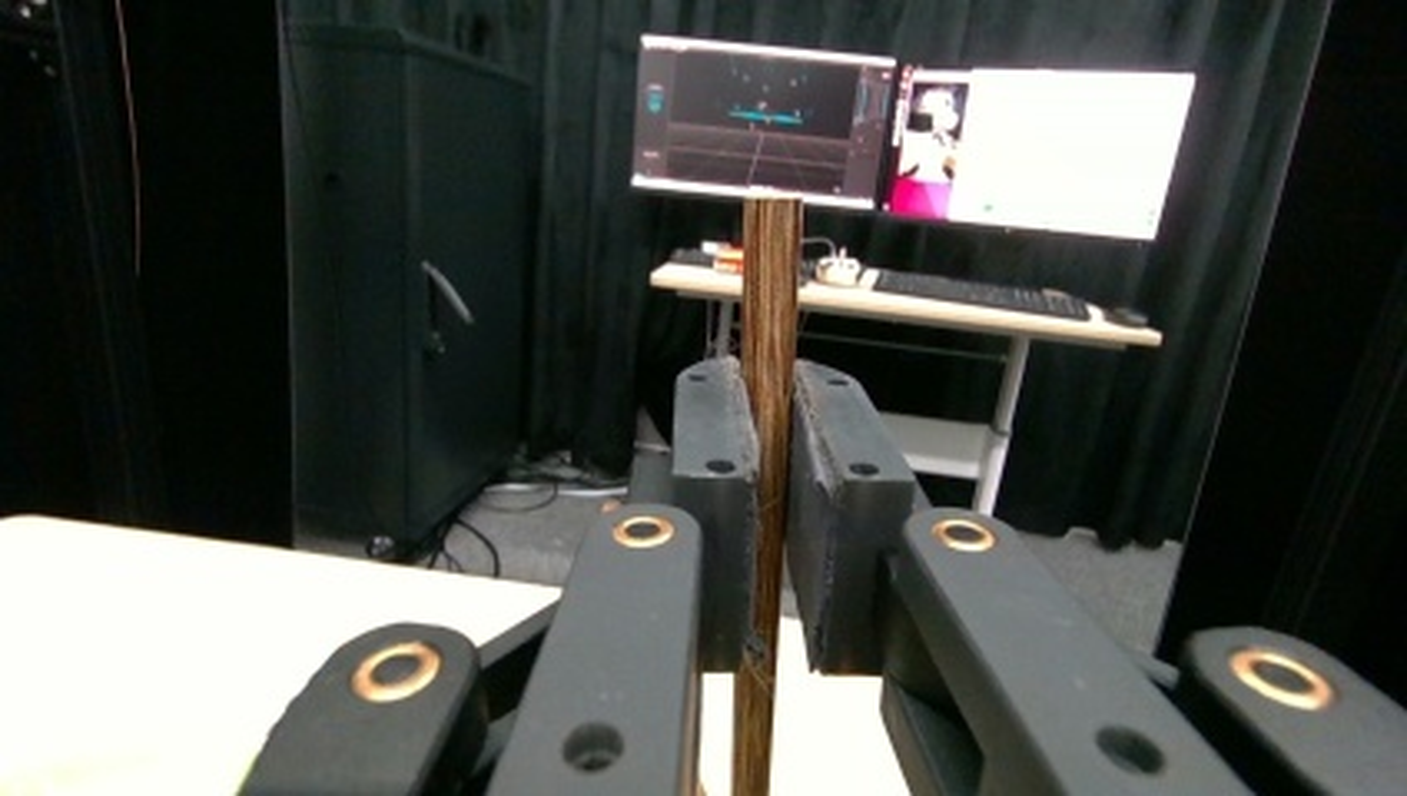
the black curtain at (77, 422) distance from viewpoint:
129.4 cm
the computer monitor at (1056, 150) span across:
33.5 cm
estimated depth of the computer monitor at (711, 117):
170.6 cm
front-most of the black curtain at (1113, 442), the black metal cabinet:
the black metal cabinet
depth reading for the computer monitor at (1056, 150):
158.7 cm
